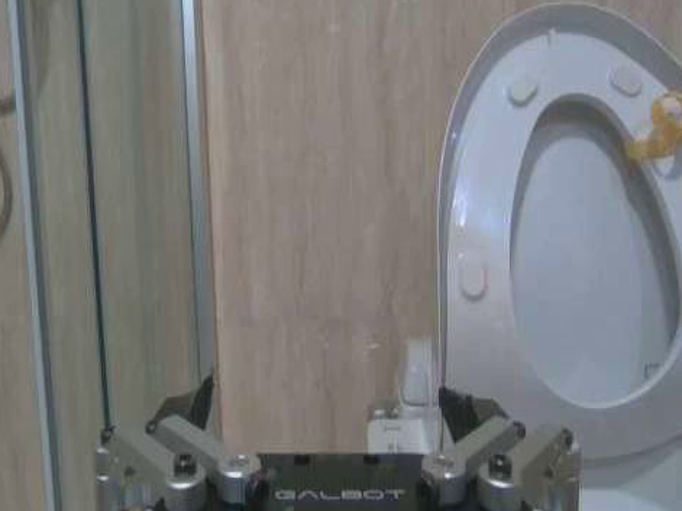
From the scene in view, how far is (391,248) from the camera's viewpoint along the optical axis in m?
0.913

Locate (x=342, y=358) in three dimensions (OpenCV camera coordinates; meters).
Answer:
(0.002, 0.152, 0.914)

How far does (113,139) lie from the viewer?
601mm

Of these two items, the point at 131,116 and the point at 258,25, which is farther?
the point at 258,25

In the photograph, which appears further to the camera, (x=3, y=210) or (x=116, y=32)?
(x=3, y=210)

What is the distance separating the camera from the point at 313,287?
0.911 metres

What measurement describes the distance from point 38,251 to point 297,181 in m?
0.513

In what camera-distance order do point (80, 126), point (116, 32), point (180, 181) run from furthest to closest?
point (180, 181)
point (116, 32)
point (80, 126)

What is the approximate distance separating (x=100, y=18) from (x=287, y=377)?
567 mm

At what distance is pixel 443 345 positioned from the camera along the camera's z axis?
58.4 centimetres

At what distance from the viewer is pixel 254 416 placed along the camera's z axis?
2.994 feet

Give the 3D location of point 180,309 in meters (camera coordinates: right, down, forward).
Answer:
(-0.297, 0.076, 0.846)

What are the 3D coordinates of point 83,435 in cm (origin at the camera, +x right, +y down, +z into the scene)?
(-29.9, 15.7, 52.1)

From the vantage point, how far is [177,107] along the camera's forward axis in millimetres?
830

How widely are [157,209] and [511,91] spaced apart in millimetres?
558

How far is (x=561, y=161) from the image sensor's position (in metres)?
0.656

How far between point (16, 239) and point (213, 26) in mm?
533

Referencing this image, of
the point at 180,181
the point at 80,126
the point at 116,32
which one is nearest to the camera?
the point at 80,126

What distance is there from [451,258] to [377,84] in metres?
0.398

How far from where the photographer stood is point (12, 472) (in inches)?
38.40

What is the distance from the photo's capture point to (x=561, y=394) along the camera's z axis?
0.581 meters

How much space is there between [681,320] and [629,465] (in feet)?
0.482

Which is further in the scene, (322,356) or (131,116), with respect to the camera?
(322,356)
